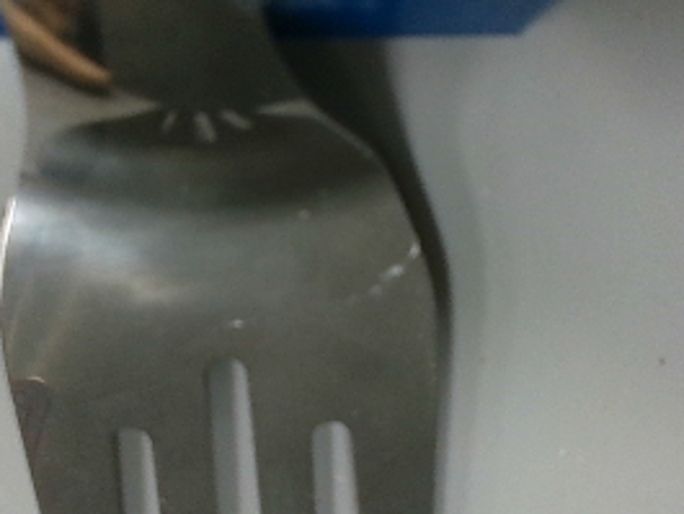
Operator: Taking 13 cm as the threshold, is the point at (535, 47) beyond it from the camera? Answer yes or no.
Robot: no
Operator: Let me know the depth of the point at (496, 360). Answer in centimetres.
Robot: The depth is 8.5 cm.
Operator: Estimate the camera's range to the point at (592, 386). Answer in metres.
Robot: About 0.086 m from the camera.
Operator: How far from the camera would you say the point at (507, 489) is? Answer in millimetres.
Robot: Looks like 92 mm.
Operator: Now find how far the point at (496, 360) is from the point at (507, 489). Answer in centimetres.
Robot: About 1.7 cm apart.
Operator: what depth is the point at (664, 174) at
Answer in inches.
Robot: Roughly 3.0 in.
